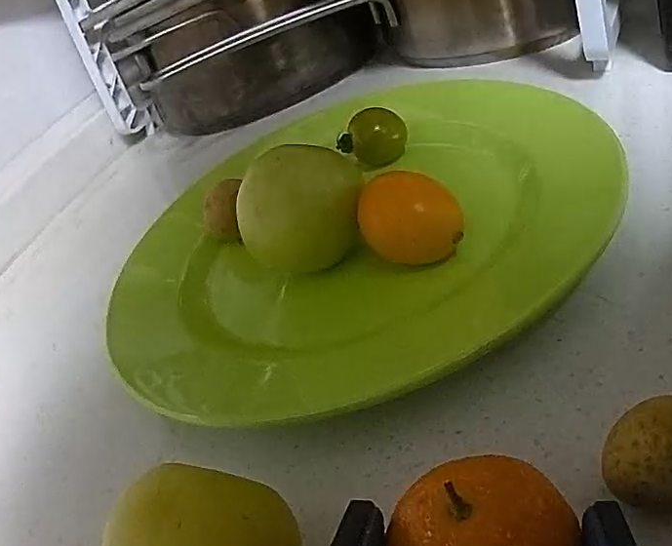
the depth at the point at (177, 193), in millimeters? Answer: 381 millimeters.
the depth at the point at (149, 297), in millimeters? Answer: 251 millimeters.
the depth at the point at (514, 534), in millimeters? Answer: 96 millimeters.
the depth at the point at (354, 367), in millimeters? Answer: 173 millimeters.
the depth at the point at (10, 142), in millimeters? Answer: 439 millimeters.
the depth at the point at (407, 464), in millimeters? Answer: 157 millimeters.
